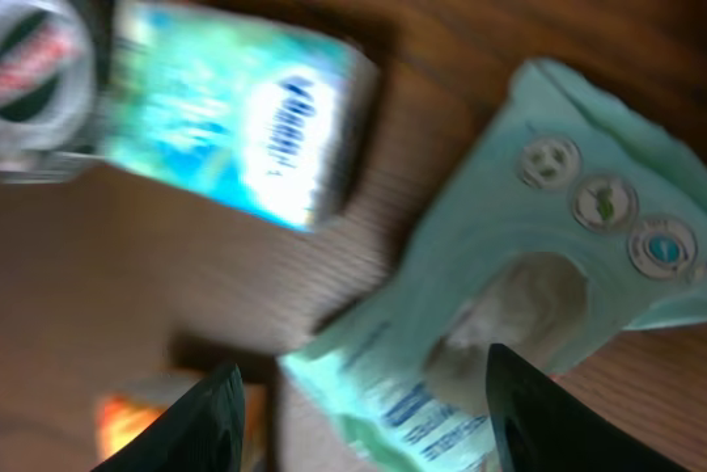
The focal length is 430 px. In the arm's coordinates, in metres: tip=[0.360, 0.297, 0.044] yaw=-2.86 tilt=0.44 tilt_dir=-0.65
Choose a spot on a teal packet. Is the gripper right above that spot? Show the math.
Teal packet: pixel (579, 188)
Spot straight below the gripper: (372, 358)
Offset right in the image: about 0.049 m
Offset up in the image: about 0.045 m
Image right, in the arm's axes = (cos(yaw), sin(yaw)) = (cos(-2.86), sin(-2.86)) = (-0.961, -0.278)
Image up, in the arm's axes = (-sin(yaw), cos(yaw)) = (0.278, -0.961)
Move = offset right * image right + offset up * image up = 0.049 * (-0.961, -0.278) + 0.045 * (0.278, -0.961) = (-0.035, -0.057) m
Target = tip + move = (0.360, 0.297) + (-0.035, -0.057) = (0.325, 0.240) m
Length of the move = sqrt((-0.035)^2 + (-0.057)^2) = 0.067 m
Lined up (within 0.02 m)? 0.067 >= 0.02, so no
